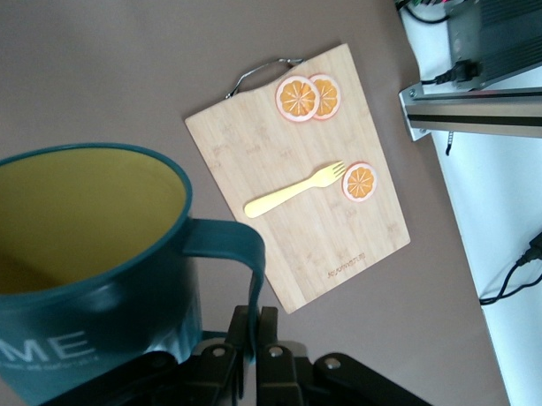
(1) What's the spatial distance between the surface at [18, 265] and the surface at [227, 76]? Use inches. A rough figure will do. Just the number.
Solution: 14
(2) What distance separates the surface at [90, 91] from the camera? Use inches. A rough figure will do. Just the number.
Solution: 16
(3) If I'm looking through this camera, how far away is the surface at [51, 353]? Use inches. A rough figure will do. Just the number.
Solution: 4
